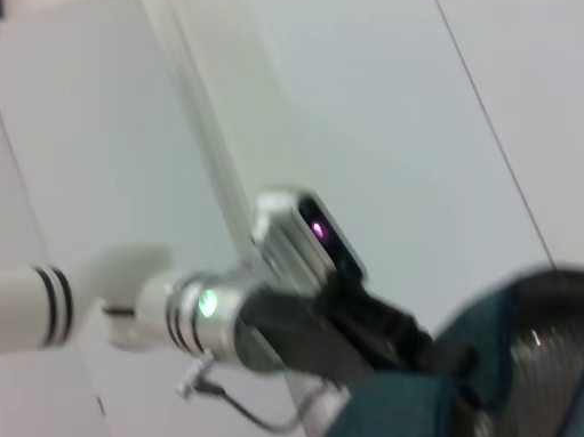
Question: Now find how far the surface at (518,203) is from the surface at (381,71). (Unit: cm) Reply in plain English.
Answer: approx 22.7 centimetres

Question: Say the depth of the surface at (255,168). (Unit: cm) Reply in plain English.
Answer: It's 116.1 centimetres away.

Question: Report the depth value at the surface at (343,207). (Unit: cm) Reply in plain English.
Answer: Somewhere near 94.9 centimetres.

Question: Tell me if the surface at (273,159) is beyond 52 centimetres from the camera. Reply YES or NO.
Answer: YES

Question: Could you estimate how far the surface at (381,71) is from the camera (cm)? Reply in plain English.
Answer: Roughly 79.4 centimetres from the viewpoint.

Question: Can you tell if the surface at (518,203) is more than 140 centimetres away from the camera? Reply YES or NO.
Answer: NO

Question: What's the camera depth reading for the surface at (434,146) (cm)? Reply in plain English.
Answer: The depth is 75.2 centimetres.

